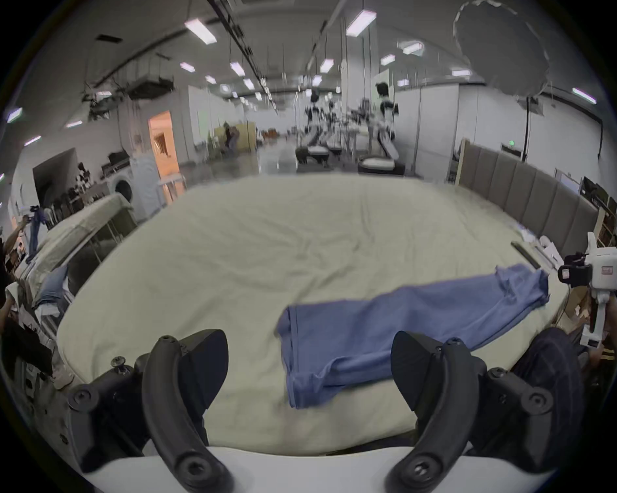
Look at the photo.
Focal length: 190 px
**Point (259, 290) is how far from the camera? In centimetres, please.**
roughly 33.0 centimetres

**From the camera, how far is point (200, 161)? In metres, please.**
roughly 5.808 metres

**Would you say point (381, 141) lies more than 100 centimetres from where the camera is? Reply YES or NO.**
YES

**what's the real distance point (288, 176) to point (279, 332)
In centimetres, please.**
roughly 96.1 centimetres

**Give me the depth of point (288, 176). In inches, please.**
roughly 41.2 inches

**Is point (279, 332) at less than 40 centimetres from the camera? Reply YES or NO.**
YES

